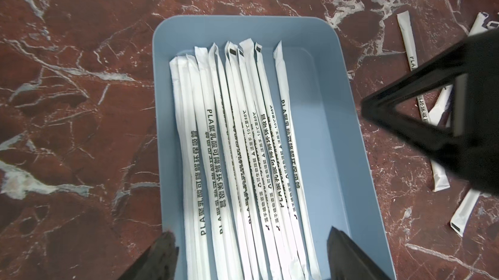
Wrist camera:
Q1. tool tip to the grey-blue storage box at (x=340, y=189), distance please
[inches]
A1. 6.2in.

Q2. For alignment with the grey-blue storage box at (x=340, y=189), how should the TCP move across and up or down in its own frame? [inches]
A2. Right: 3.8in; down: 2.8in.

